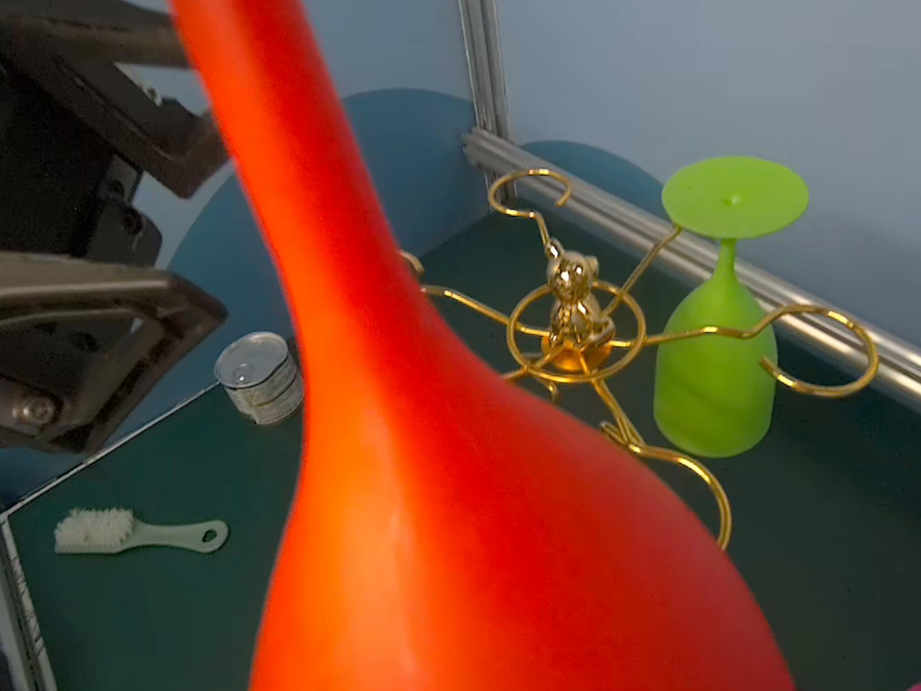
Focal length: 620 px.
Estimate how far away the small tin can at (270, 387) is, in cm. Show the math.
Real size ≈ 9.4 cm
Edges: (237, 340), (289, 414)
Apparent size = √((289 - 237)² + (414 - 340)²) = 90 px
Distance = focal length × real size / apparent size = 620 × 9.4 / 90 = 64.8 cm
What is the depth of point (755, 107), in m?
0.582
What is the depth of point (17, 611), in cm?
56.0
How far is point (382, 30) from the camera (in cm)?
72.3
